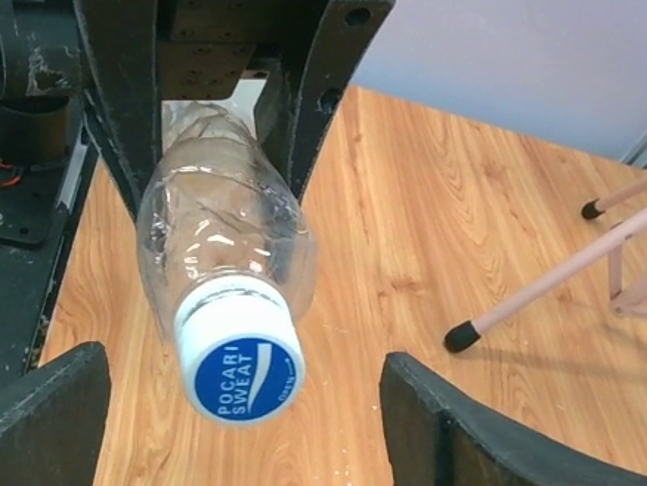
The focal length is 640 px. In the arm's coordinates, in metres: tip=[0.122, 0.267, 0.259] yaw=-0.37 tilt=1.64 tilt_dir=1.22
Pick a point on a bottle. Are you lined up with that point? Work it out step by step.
Bottle: pixel (229, 247)
Going straight down, the gripper lands at: (243, 361)
Error right in the image ≈ -0.004 m
Error up in the image ≈ 0.040 m
Image right, in the arm's axes = (cos(yaw), sin(yaw)) = (cos(-0.37), sin(-0.37)) = (0.932, -0.362)
Image up, in the arm's axes = (-sin(yaw), cos(yaw)) = (0.362, 0.932)
Move = error right · image right + error up · image up = -0.004 · (0.932, -0.362) + 0.040 · (0.362, 0.932) = (0.011, 0.039) m
Target = tip + move = (0.122, 0.267) + (0.011, 0.039) = (0.133, 0.306) m
Distance to move = √(0.011² + 0.039²) = 0.041 m
Lined up (within 0.02 m)? 0.041 ≥ 0.02, so no
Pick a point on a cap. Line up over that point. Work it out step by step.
Cap: pixel (241, 361)
Going straight down, the gripper lands at: (243, 361)
Error right in the image ≈ -0.001 m
Error up in the image ≈ -0.001 m
Image right, in the arm's axes = (cos(yaw), sin(yaw)) = (cos(-0.37), sin(-0.37)) = (0.932, -0.362)
Image up, in the arm's axes = (-sin(yaw), cos(yaw)) = (0.362, 0.932)
Move = error right · image right + error up · image up = -0.001 · (0.932, -0.362) + (-0.001) · (0.362, 0.932) = (-0.001, -0.001) m
Target = tip + move = (0.122, 0.267) + (-0.001, -0.001) = (0.121, 0.266) m
Distance to move = √((-0.001)² + (-0.001)²) = 0.001 m
Lined up before moving (within 0.02 m)? 0.001 < 0.02, so yes
